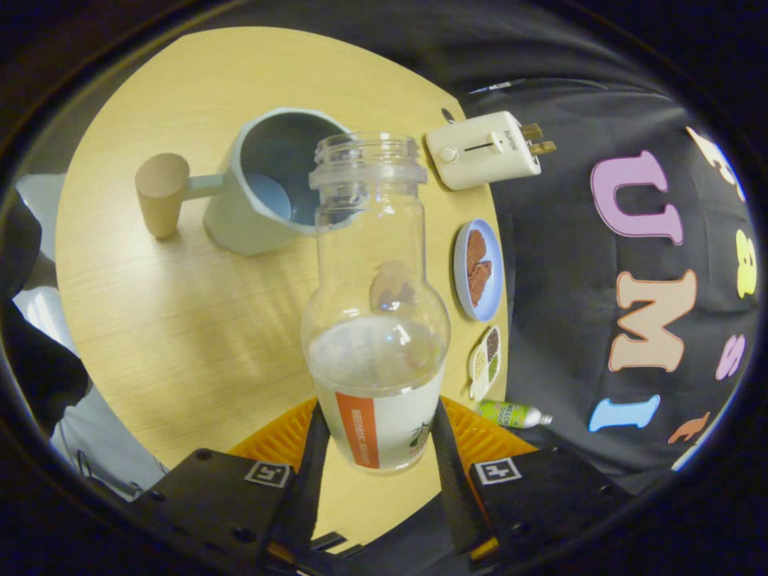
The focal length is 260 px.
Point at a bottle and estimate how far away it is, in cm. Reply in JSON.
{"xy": [375, 317], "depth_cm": 8.6}
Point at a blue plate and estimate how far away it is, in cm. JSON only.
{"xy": [482, 313], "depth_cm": 45.6}
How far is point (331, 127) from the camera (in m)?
0.124
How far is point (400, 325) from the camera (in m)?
0.087
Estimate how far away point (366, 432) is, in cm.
10.0
